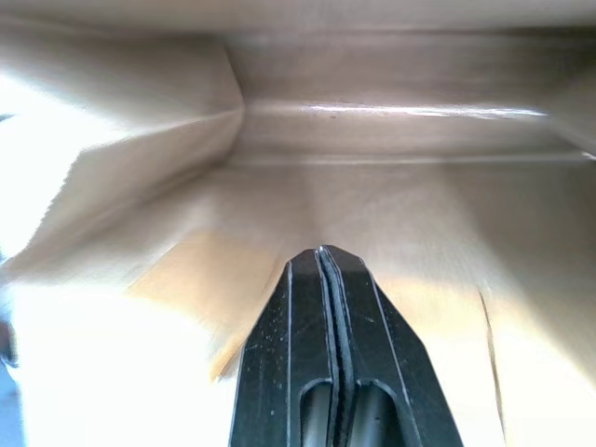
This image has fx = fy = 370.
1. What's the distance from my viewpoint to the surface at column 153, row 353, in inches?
Roughly 3.5 inches.
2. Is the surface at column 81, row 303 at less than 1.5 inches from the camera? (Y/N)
N.
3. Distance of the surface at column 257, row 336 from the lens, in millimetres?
About 61 millimetres.
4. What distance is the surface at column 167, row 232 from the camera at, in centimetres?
Depth: 11.1 centimetres.
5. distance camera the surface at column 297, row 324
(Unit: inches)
2.5 inches from the camera.
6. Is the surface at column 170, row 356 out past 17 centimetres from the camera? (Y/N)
N.
